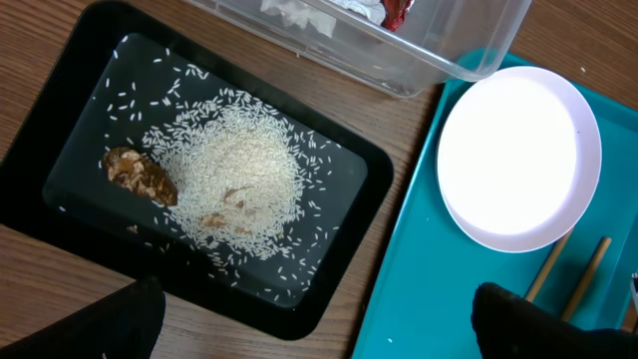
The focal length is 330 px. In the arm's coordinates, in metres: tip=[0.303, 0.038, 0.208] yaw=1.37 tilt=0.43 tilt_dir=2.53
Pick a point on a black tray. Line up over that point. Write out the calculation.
Black tray: at (65, 205)
Where the gripper would land: (278, 201)
Error right in the image ≈ -0.180 m
Error up in the image ≈ -0.002 m
Image right, in the arm's axes = (cos(yaw), sin(yaw)) = (cos(1.37), sin(1.37)) = (0.199, 0.980)
Image up, in the arm's axes = (-sin(yaw), cos(yaw)) = (-0.980, 0.199)
Move = error right × image right + error up × image up = -0.180 × (0.199, 0.980) + (-0.002) × (-0.980, 0.199) = (-0.034, -0.177) m
Goal = tip + move = (0.303, 0.038) + (-0.034, -0.177) = (0.269, -0.139) m
Distance to move = √((-0.034)² + (-0.177)²) = 0.180 m
Lined up already (within 0.02 m)? 0.180 ≥ 0.02, so no
